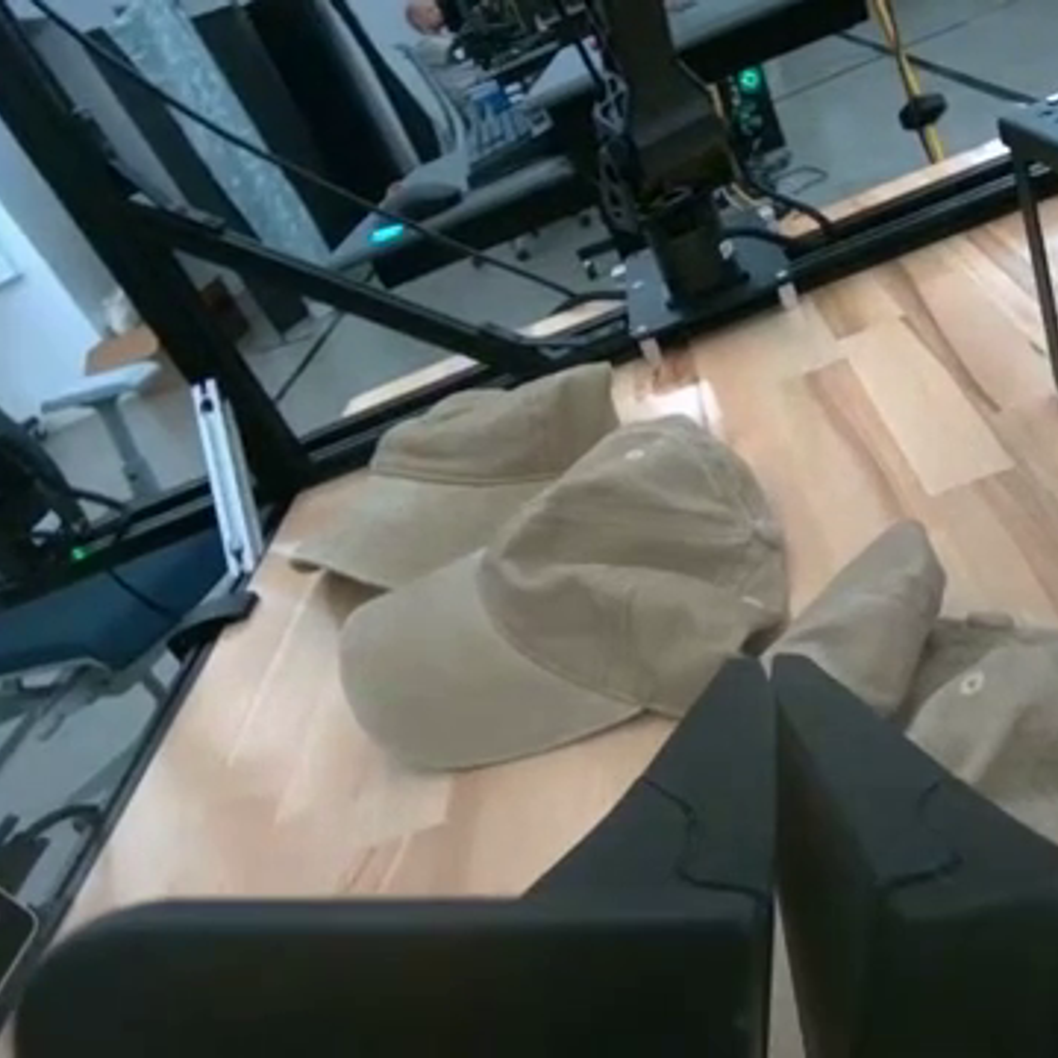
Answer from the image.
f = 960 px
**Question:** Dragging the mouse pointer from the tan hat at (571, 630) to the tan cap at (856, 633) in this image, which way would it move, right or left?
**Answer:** right

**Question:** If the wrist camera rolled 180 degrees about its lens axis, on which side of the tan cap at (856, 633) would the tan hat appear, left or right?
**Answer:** right

